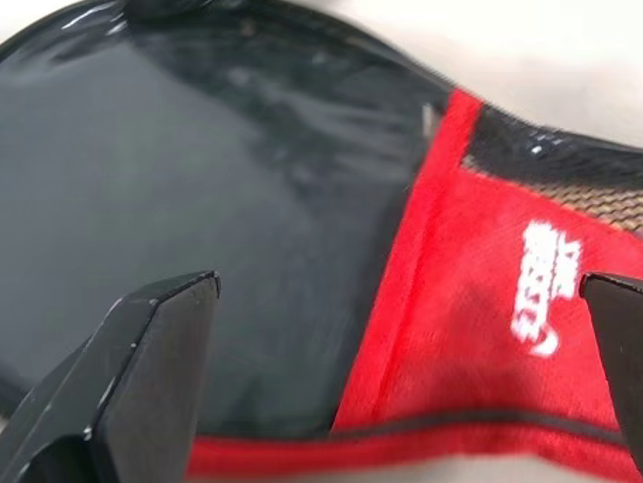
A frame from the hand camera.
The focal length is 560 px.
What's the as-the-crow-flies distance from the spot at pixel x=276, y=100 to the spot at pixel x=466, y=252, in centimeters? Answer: 9.5 cm
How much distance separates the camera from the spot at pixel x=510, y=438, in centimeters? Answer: 12.6 cm
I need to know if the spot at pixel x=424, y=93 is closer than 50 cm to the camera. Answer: yes
